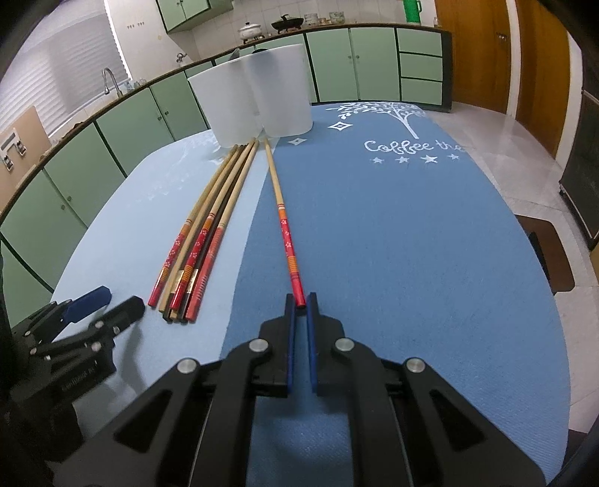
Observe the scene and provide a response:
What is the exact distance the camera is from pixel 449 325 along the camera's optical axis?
10.0cm

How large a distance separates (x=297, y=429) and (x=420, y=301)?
0.307ft

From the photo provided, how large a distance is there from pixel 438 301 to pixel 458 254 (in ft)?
0.127

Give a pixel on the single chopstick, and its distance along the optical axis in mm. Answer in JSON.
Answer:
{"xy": [283, 219], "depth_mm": 171}

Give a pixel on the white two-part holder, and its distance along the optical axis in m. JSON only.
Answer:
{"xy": [254, 94], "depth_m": 0.237}

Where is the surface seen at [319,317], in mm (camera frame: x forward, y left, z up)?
(100, -9, -33)

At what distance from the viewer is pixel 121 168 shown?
3.539 ft

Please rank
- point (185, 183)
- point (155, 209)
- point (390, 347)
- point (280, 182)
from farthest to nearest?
point (185, 183)
point (155, 209)
point (280, 182)
point (390, 347)

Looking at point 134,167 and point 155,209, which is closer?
point 155,209

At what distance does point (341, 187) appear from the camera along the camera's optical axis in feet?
0.619

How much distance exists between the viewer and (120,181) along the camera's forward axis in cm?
110.1

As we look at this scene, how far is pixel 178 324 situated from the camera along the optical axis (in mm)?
135

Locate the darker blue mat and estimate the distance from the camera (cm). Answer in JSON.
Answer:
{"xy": [411, 244], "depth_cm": 13.9}

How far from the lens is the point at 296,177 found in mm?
211

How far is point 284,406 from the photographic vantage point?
93mm

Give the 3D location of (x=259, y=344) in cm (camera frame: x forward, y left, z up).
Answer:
(7.9, 1.5, -3.7)

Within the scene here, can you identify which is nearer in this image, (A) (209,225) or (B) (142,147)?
(A) (209,225)

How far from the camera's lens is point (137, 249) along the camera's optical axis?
19.9 centimetres

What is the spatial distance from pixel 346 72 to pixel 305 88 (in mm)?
1797

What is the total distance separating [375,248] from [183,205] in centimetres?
20.1
